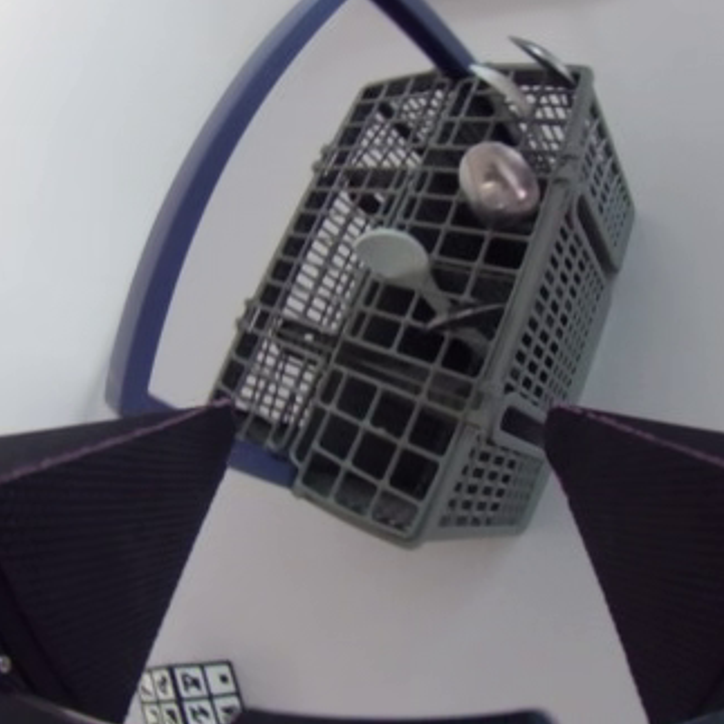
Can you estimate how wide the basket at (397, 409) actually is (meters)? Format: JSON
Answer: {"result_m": 0.18}
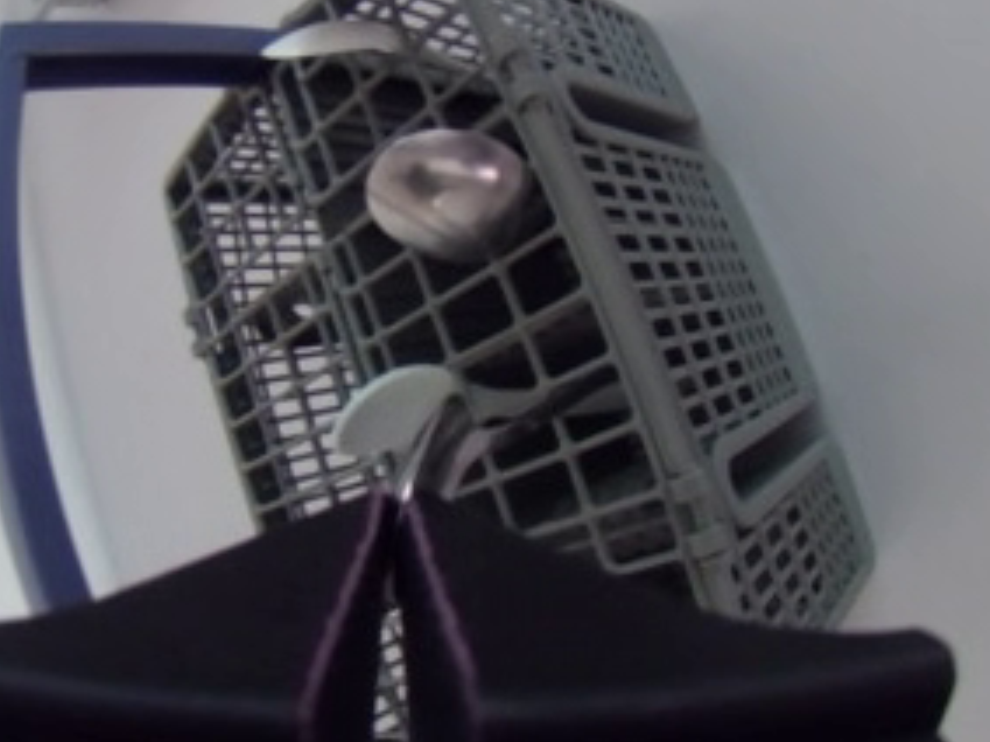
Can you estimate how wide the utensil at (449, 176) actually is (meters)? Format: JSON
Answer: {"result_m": 0.03}
